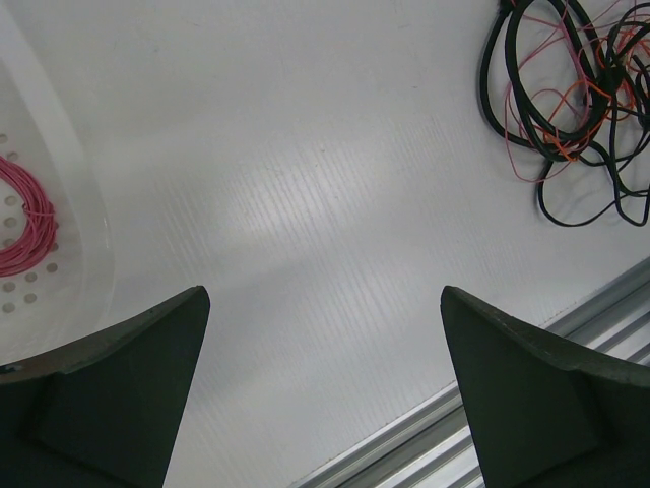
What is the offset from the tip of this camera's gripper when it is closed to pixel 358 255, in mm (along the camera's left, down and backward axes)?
(-24, -13, -141)

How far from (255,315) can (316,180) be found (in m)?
0.10

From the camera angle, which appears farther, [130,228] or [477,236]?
[477,236]

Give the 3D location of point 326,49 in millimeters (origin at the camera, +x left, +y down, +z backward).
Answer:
(1, -137, -272)

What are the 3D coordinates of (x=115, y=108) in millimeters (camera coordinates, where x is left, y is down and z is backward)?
(128, -86, -238)

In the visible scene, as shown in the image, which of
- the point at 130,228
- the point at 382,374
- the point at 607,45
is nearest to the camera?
the point at 130,228

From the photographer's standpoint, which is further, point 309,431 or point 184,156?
point 309,431

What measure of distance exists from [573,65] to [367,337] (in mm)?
285

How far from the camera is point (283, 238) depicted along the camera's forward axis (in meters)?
0.27

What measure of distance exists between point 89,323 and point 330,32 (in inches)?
9.15

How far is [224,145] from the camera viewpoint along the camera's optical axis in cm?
25.8

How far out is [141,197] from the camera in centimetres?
24.6

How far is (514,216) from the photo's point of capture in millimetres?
327

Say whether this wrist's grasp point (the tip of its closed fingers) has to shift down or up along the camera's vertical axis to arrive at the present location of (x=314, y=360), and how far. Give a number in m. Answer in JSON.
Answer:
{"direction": "down", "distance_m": 0.062}

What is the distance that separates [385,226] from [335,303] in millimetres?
67

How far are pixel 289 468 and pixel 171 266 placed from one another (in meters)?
0.17

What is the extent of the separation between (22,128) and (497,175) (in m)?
0.32

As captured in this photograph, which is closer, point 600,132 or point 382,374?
point 382,374

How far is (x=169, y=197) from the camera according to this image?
251mm

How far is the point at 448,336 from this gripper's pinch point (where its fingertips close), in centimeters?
4.8

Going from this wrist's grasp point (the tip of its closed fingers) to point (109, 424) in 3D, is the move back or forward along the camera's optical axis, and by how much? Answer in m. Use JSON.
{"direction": "back", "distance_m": 0.066}

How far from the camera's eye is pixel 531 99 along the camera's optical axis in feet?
1.06

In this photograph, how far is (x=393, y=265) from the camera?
0.30m

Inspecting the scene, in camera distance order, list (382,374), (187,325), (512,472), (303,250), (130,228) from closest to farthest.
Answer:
(512,472), (187,325), (130,228), (303,250), (382,374)

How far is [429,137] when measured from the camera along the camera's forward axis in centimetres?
29.9

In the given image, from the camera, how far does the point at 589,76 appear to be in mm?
332

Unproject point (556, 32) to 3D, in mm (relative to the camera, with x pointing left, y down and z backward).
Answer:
(-188, -179, -324)
